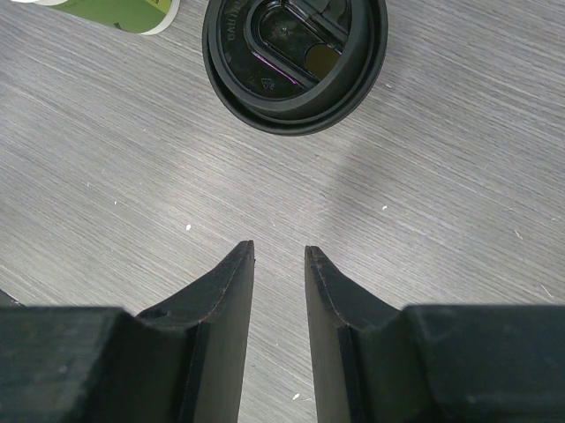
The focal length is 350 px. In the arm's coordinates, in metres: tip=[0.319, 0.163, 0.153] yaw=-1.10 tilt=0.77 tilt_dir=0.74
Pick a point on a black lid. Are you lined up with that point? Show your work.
Black lid: pixel (293, 65)
Going straight down, the gripper lands at: (323, 211)
Error right in the picture ≈ 0.002 m
Error up in the picture ≈ 0.081 m
Picture right, in the arm's axes = (cos(yaw), sin(yaw)) = (cos(-1.10), sin(-1.10)) = (0.454, -0.891)
Picture up, in the arm's axes = (-sin(yaw), cos(yaw)) = (0.891, 0.454)
Move = error right × picture right + error up × picture up = 0.002 × (0.454, -0.891) + 0.081 × (0.891, 0.454) = (0.073, 0.035) m
Target = tip + move = (0.319, 0.163) + (0.073, 0.035) = (0.392, 0.198) m
Distance to move = √(0.073² + 0.035²) = 0.081 m
Lined up (within 0.02 m)? 0.081 ≥ 0.02, so no
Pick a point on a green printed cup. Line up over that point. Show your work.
Green printed cup: pixel (138, 17)
Going straight down, the gripper lands at: (323, 211)
Error right in the picture ≈ -0.133 m
Error up in the picture ≈ 0.144 m
Picture right, in the arm's axes = (cos(yaw), sin(yaw)) = (cos(-1.10), sin(-1.10)) = (0.454, -0.891)
Picture up, in the arm's axes = (-sin(yaw), cos(yaw)) = (0.891, 0.454)
Move = error right × picture right + error up × picture up = -0.133 × (0.454, -0.891) + 0.144 × (0.891, 0.454) = (0.068, 0.184) m
Target = tip + move = (0.319, 0.163) + (0.068, 0.184) = (0.387, 0.347) m
Distance to move = √(0.068² + 0.184²) = 0.196 m
Already lined up (within 0.02 m)? 0.196 ≥ 0.02, so no
